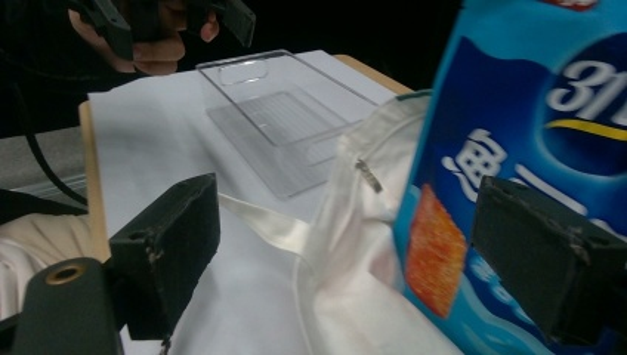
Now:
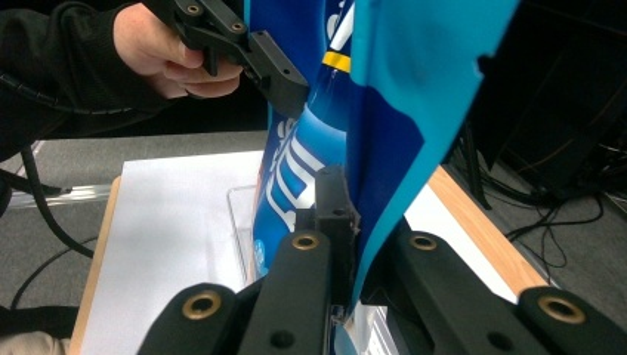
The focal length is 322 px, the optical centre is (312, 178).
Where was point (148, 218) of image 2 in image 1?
[126, 116]
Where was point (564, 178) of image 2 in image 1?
hidden
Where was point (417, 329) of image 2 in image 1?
on the gripper
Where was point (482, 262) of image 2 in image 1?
hidden
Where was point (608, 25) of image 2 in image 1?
out of view
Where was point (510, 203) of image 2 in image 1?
hidden
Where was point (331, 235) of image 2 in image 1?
on the gripper
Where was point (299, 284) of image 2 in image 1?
on the gripper
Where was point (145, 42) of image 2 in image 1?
out of view
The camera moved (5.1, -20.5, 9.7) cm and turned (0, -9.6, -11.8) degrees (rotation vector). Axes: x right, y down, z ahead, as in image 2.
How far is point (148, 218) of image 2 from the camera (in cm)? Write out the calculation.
Match in image 1: (126, 116)
Lens distortion: small
With the camera's turn undone = (126, 116) rotated by (0, 9.6, 11.8) degrees = (207, 92)
Shift in y = 92 - 218 = -126 px
Pixels from centre = 92 - 178 = -86 px
Depth = (focal length * move down - pixels from centre * move ahead) / shift = (322 * (-20.5) - (-86) * 9.7) / (-126) = (-6601 - (-834.2)) / (-126) = -5766.8 / (-126) = 45.8 cm
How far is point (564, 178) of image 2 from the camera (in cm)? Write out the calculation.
Match in image 1: hidden, so can't triangulate
Estimated depth: about 136.9 cm
